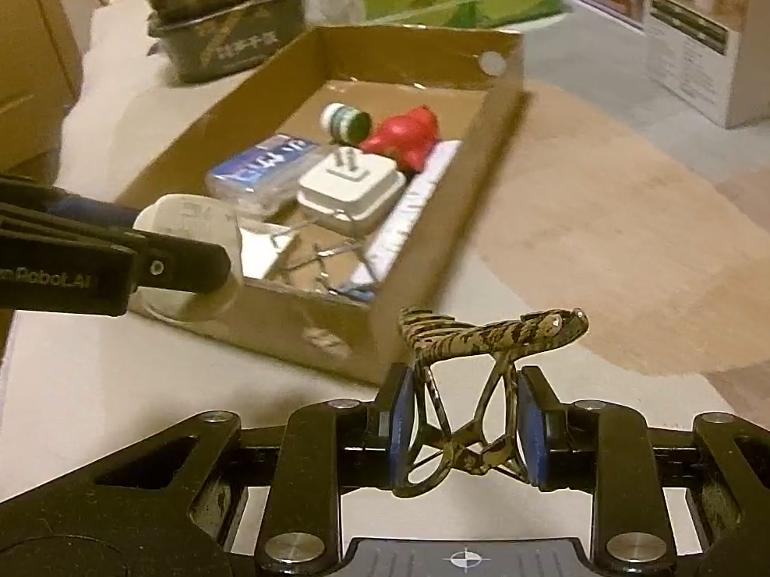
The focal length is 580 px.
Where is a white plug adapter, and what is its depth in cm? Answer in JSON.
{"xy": [351, 188], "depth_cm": 39.2}
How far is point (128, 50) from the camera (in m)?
0.79
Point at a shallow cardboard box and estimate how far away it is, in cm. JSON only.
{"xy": [369, 68], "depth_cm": 56.1}
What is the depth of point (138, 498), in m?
0.06
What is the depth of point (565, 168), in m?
0.44
